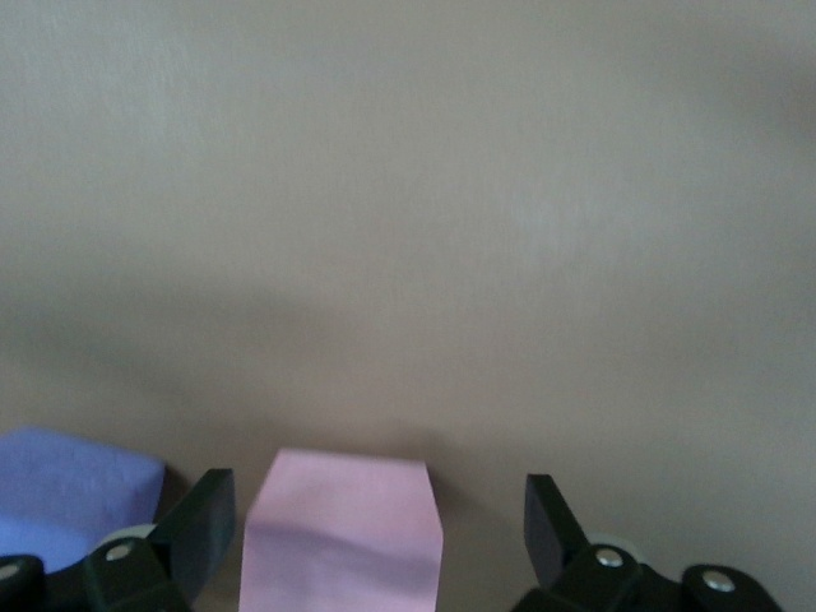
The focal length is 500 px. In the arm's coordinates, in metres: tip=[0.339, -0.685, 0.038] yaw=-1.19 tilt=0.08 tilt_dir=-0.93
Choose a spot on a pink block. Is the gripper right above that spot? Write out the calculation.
Pink block: at (344, 532)
Going straight down, the gripper lands at: (379, 455)
Gap right in the image ≈ -0.012 m
Gap up in the image ≈ -0.005 m
Image right, in the arm's axes = (cos(yaw), sin(yaw)) = (cos(-1.19), sin(-1.19)) = (0.372, -0.928)
Image up, in the arm's axes = (-sin(yaw), cos(yaw)) = (0.928, 0.372)
Move = gap right × image right + gap up × image up = -0.012 × (0.372, -0.928) + (-0.005) × (0.928, 0.372) = (-0.009, 0.009) m
Target = tip + move = (0.339, -0.685) + (-0.009, 0.009) = (0.330, -0.676) m
Length of the move = √((-0.009)² + 0.009²) = 0.013 m
Lined up (within 0.02 m)? 0.013 < 0.02, so yes
